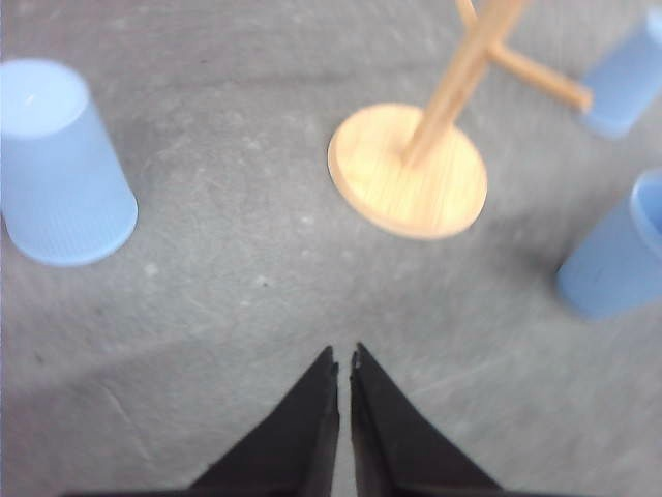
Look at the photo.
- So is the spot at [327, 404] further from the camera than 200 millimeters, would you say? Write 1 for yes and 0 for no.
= 0
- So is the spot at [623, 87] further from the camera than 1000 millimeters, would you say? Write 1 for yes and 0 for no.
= 0
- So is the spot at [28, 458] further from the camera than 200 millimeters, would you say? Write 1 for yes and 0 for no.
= 1
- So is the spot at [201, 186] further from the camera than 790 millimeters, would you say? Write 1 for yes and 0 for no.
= 0
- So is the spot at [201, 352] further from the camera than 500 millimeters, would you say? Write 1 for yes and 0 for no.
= 0
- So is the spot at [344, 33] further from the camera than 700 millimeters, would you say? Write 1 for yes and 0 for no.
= 0
